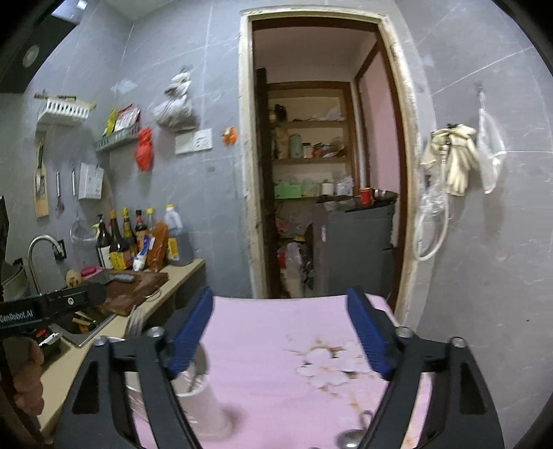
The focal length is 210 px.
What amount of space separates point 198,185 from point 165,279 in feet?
1.301

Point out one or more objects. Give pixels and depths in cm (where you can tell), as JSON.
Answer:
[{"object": "open doorway", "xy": [321, 172], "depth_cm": 208.3}, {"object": "metal utensil", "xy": [352, 435]}, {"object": "holder", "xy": [204, 404], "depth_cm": 16.2}, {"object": "sink", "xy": [86, 321]}]

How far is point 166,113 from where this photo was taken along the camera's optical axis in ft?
2.170

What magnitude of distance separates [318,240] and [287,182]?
2.504 ft

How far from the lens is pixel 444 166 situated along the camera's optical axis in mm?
564

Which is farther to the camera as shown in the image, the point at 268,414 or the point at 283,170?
the point at 283,170

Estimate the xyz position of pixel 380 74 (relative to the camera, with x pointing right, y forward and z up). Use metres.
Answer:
(0.740, 1.076, 1.149)

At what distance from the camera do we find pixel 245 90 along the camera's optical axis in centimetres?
72.4

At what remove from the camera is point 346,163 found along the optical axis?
6.651ft

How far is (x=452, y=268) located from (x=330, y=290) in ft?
2.540

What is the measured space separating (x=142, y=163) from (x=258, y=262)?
26.31 inches

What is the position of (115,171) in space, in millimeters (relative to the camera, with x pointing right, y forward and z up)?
(-834, 823, 318)

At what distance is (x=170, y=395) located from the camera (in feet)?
0.144

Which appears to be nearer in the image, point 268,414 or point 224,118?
point 268,414

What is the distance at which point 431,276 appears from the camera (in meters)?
0.812

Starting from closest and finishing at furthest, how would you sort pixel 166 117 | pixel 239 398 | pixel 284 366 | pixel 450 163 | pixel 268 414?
pixel 268 414 < pixel 239 398 < pixel 284 366 < pixel 450 163 < pixel 166 117

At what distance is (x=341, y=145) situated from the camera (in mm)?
1963

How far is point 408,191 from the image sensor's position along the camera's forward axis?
811 millimetres
